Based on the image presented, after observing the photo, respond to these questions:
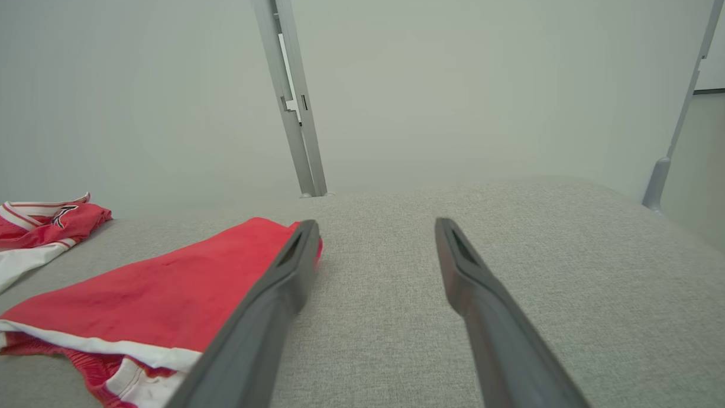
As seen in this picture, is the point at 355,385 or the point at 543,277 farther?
the point at 543,277

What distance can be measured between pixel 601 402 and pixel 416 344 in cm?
12.1

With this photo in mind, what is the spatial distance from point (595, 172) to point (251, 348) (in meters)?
0.99

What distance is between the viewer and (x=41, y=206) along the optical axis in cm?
42.9

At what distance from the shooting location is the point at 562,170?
77.7 centimetres

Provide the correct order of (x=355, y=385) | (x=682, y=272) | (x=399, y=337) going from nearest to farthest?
(x=355, y=385) < (x=399, y=337) < (x=682, y=272)

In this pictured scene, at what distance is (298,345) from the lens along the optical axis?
23.6 cm

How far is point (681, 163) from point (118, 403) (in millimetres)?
1240

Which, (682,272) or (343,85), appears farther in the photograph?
(343,85)

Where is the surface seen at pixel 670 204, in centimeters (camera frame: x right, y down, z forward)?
(92.8, 0.1, 83.2)

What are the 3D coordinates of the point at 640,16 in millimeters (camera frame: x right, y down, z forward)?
(625, -424, 614)

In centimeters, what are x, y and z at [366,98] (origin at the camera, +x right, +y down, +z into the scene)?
(1.1, -25.6, 70.7)

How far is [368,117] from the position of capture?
728mm

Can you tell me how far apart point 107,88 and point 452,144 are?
88.6 cm

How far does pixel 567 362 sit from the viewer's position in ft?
0.66

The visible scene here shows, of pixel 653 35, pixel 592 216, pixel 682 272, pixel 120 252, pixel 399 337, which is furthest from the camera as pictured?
pixel 653 35

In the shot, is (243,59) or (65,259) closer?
(65,259)

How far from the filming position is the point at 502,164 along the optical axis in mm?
776

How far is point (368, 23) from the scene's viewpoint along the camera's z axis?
636 millimetres

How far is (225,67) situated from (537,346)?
81.2 centimetres

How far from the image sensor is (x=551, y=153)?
75.9 cm

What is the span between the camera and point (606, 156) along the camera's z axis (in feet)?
2.49

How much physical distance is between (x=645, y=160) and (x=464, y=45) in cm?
60.2
